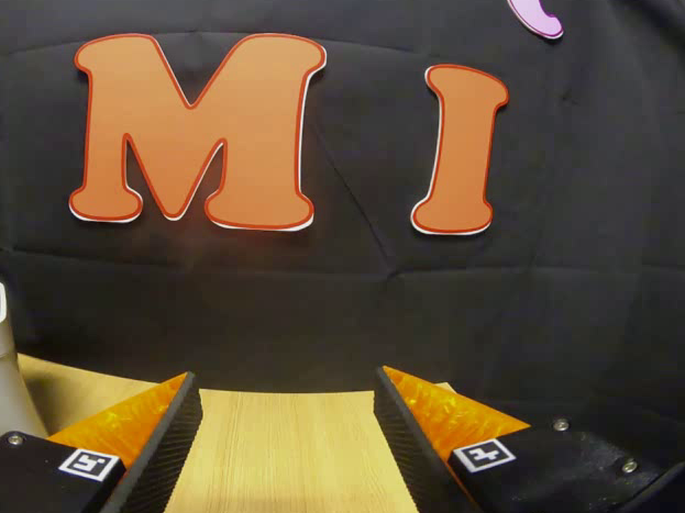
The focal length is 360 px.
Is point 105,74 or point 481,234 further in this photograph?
point 481,234

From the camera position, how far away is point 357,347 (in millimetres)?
696

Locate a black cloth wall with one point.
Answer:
(614, 256)

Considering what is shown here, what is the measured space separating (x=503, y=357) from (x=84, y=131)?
1062 millimetres

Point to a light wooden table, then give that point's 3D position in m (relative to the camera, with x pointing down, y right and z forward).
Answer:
(285, 465), at (0.408, -0.075, 0.503)

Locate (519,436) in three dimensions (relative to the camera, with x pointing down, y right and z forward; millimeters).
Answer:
(59, 54, 81)

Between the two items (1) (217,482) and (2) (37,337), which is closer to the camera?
(1) (217,482)

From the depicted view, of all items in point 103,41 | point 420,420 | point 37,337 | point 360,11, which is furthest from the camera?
point 37,337

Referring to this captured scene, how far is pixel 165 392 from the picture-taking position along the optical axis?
122mm

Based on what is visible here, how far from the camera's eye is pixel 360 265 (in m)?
0.63

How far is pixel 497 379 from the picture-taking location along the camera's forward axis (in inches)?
33.58

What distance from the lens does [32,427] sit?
12.37 inches

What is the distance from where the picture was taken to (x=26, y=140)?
391mm

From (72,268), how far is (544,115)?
3.305 feet

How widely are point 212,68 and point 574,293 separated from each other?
1000 millimetres

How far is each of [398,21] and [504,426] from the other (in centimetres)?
65.5

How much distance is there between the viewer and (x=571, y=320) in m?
0.82

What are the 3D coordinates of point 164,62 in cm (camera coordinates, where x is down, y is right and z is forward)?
(-33.3, -25.8, 40.8)

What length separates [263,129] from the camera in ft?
1.61
